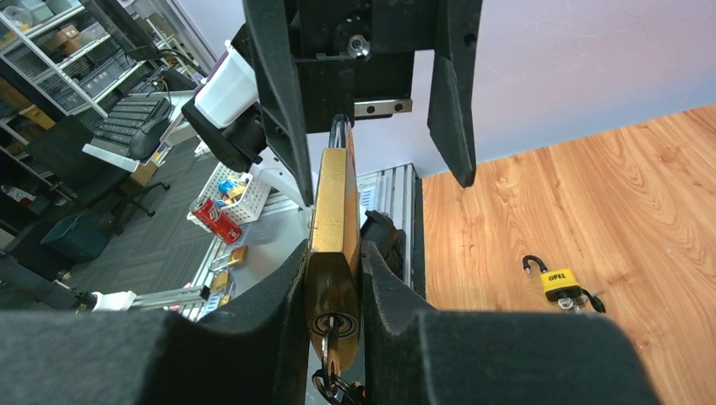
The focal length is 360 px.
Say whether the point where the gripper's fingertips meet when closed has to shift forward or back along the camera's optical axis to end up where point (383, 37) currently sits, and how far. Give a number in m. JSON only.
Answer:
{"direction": "forward", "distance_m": 0.066}

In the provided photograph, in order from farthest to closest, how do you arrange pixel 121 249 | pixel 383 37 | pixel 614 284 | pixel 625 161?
pixel 121 249, pixel 625 161, pixel 614 284, pixel 383 37

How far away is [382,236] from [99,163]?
365.6 cm

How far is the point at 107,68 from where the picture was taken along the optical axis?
12.672 feet

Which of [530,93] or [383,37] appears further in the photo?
[530,93]

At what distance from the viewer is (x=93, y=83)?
3.740 meters

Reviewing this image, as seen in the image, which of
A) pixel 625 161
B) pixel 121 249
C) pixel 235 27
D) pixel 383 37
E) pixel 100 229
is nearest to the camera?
pixel 383 37

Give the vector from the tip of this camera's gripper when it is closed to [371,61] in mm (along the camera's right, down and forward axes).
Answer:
(16, -108, 81)

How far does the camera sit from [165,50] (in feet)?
2.047

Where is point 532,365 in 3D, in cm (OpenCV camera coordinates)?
(1.5, 1.4, 3.1)

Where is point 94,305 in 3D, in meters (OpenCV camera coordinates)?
(-0.655, 0.266, 0.905)

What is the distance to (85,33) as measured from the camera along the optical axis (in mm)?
3733

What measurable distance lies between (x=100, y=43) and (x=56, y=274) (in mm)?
2451

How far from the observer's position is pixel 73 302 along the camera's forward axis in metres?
0.892

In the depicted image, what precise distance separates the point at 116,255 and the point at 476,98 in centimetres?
333.8

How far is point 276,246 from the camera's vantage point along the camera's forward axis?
2.937 feet

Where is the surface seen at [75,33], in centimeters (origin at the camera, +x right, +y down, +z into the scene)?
(-283.9, -170.1, 366.0)

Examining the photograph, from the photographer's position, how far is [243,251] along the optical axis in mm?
923

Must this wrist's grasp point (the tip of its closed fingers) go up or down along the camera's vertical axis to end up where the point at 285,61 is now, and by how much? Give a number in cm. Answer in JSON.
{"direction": "up", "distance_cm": 8.8}

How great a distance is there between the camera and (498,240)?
641 mm

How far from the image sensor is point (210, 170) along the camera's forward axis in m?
3.431

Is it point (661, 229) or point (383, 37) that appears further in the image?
point (661, 229)

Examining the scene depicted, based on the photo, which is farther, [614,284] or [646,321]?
[614,284]

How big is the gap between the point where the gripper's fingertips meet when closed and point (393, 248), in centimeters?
52.0

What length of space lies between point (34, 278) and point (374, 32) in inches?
40.48

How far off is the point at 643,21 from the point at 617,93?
131mm

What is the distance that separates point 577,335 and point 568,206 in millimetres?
692
